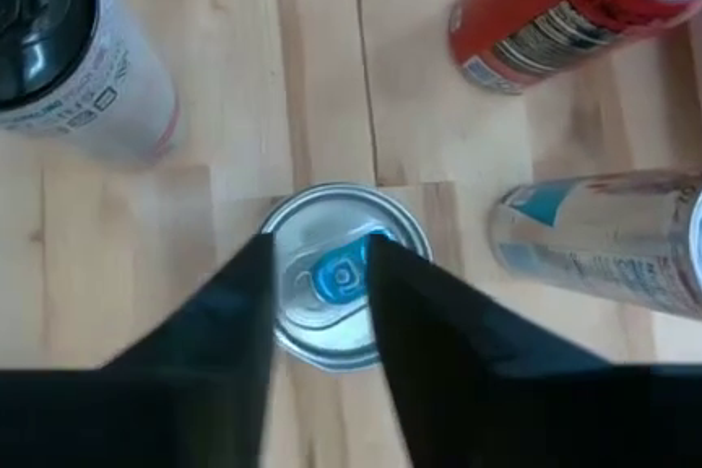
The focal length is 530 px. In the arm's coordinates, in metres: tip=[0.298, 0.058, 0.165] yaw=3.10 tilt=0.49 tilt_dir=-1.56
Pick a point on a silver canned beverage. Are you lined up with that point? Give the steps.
Silver canned beverage: at (324, 223)
Going straight down, the gripper lands at: (323, 254)
Offset right in the image ≈ 0.001 m
Offset up in the image ≈ 0.009 m
Image right, in the arm's axes = (cos(yaw), sin(yaw)) = (cos(3.10), sin(3.10)) = (-0.999, 0.042)
Image up, in the arm's axes = (-sin(yaw), cos(yaw)) = (-0.042, -0.999)
Move = offset right * image right + offset up * image up = 0.001 * (-0.999, 0.042) + 0.009 * (-0.042, -0.999) = (-0.001, -0.009) m
Goal = tip + move = (0.298, 0.058) + (-0.001, -0.009) = (0.297, 0.049) m
Length of the move = sqrt((-0.001)^2 + (-0.009)^2) = 0.009 m
Lined up (within 0.02 m)? 0.009 < 0.02, so yes
